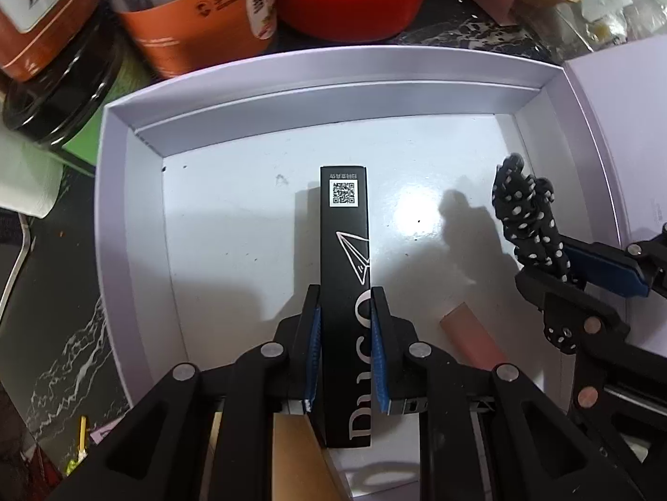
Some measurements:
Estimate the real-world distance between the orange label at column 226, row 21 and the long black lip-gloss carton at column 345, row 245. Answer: around 109 mm
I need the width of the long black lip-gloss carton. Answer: around 18 mm
